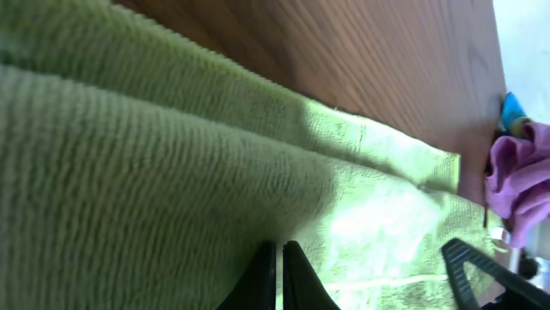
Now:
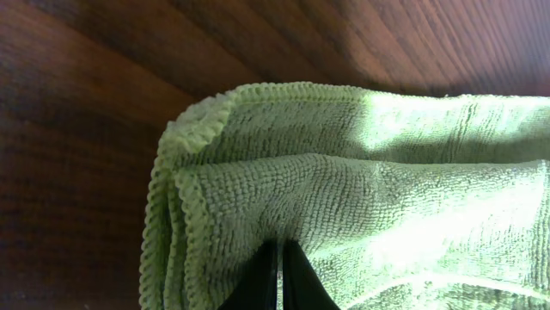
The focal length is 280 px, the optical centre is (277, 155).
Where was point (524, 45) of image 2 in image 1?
[425, 98]
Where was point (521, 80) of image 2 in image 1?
[428, 129]
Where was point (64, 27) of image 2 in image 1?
out of view
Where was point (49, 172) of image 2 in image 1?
out of view
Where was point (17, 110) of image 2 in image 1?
out of view
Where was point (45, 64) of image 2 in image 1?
out of view
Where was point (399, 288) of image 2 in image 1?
out of view
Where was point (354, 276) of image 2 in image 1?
out of view
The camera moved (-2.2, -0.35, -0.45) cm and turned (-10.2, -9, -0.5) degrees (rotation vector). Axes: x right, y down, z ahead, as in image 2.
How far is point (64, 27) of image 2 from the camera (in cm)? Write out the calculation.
Same point in image 1: out of view, so can't triangulate
Depth ~ 5.3 cm
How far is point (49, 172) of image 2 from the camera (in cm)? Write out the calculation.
Same point in image 1: out of view, so can't triangulate
Depth ~ 5.7 cm
